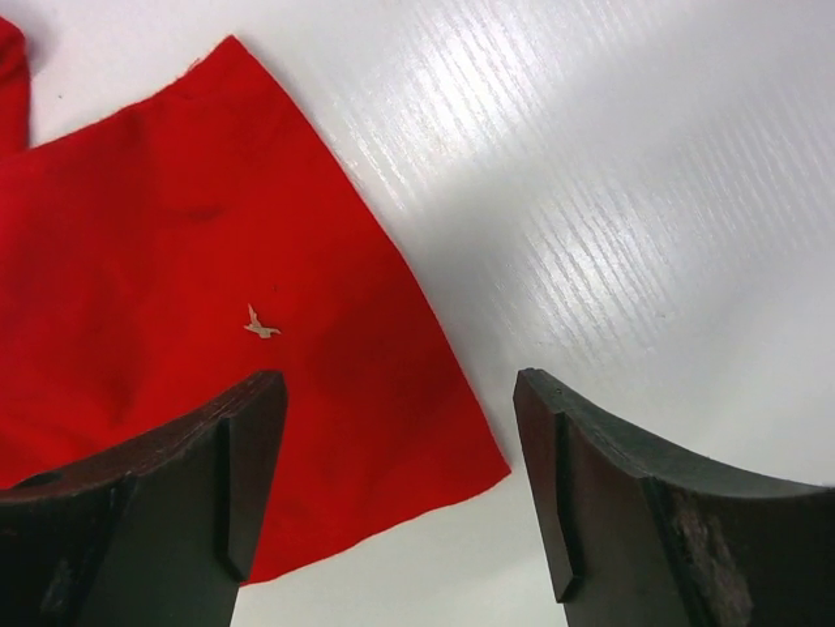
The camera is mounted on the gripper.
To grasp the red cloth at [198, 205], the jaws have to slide left.
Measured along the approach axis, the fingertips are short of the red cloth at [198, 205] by 5.2 cm.
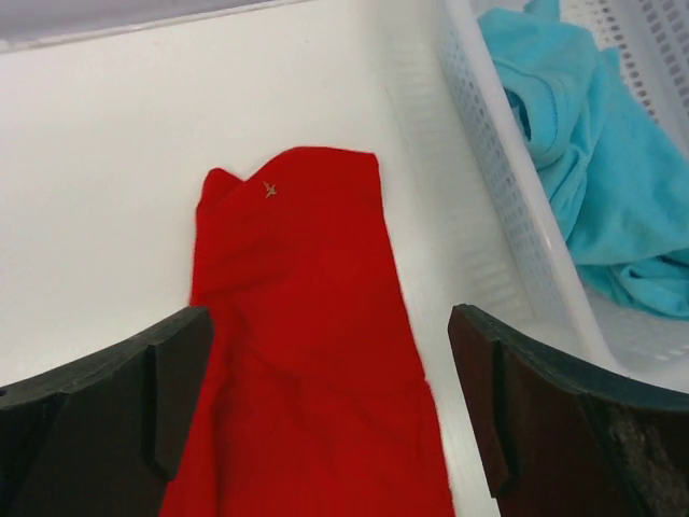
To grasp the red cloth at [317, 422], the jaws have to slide left.
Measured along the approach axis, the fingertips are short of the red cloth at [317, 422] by 2.4 cm.
